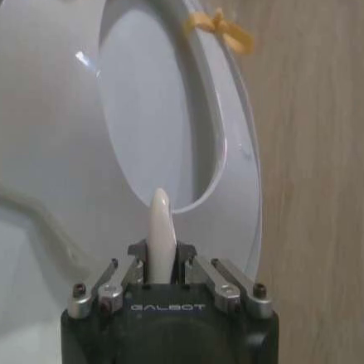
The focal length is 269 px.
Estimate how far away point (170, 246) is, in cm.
17.8
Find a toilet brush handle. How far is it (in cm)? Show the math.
Pixel: (161, 235)
Endpoints: (147, 236), (176, 236)
Apparent span = 176 − 147 = 29 px
True span ≈ 1.9 cm
Depth = focal length × true span / apparent span = 269 × 1.9 / 29 = 17.6 cm
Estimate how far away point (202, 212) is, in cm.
32.9
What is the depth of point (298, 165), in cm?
64.3
